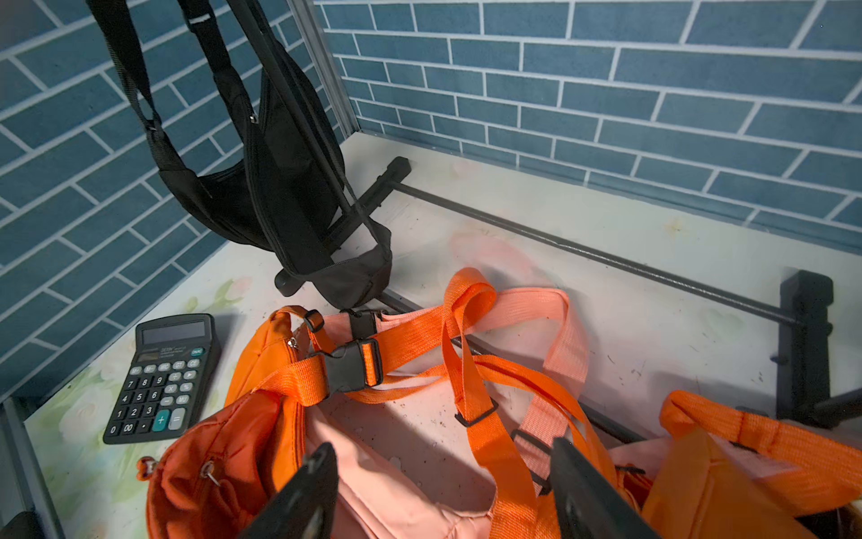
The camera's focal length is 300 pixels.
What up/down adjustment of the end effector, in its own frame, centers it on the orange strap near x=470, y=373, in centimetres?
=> Down: 11.9 centimetres.
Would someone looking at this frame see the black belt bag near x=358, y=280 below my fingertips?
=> No.
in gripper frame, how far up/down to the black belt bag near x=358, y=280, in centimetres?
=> Down: 4.7 centimetres.
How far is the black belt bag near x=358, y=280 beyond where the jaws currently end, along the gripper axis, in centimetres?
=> Around 20.4 centimetres.
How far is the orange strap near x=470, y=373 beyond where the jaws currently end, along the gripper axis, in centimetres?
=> Around 16.3 centimetres.
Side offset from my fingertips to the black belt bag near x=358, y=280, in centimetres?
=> Left: 7.8 centimetres.
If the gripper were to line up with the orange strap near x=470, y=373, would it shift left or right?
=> Right.
